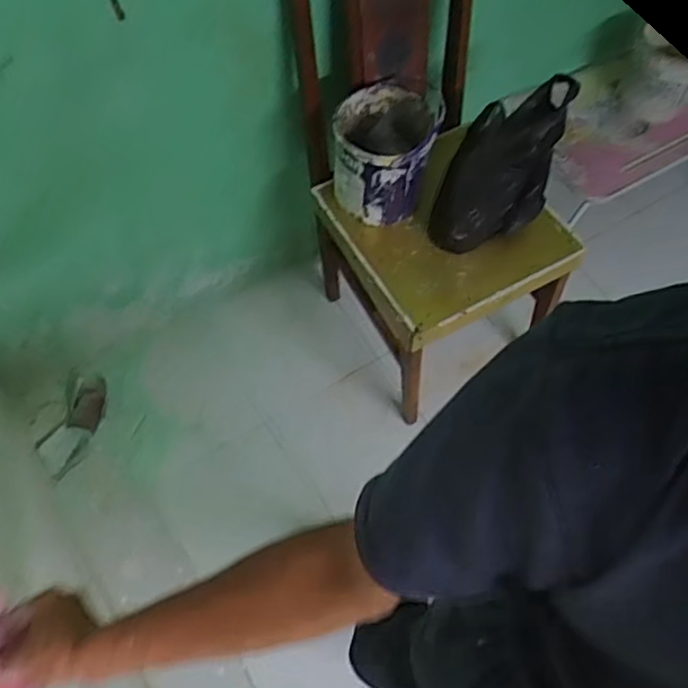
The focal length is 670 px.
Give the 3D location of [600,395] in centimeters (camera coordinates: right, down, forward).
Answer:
(9.6, 1.9, 25.2)

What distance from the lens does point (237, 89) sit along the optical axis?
123.9 cm

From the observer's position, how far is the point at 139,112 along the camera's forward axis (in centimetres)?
123.3

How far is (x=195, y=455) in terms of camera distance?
1.49m

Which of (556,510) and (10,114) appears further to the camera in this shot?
(10,114)

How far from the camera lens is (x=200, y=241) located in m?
1.62

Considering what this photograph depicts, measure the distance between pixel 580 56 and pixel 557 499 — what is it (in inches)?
69.93

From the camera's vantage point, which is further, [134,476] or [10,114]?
[134,476]

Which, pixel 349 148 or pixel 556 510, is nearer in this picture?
pixel 556 510

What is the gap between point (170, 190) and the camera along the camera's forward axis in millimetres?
1461

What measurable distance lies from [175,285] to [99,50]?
0.56m

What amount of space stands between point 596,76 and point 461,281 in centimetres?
102.3

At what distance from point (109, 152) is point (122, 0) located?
411mm

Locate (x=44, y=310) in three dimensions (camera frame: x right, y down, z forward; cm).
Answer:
(-62.8, -7.0, 140.9)

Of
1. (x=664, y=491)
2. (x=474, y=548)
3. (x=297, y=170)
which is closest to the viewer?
(x=664, y=491)

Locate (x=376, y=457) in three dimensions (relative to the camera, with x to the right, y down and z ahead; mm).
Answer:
(73, 258, 1529)

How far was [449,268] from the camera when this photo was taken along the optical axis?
1227 millimetres

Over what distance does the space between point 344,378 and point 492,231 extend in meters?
0.48

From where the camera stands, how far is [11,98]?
113.9 cm

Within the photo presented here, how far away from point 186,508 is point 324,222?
68.2cm

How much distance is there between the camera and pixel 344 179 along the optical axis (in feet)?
4.04

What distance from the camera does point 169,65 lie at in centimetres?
112.5

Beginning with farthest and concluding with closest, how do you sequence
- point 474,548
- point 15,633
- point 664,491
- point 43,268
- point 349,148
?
point 43,268 → point 349,148 → point 15,633 → point 474,548 → point 664,491
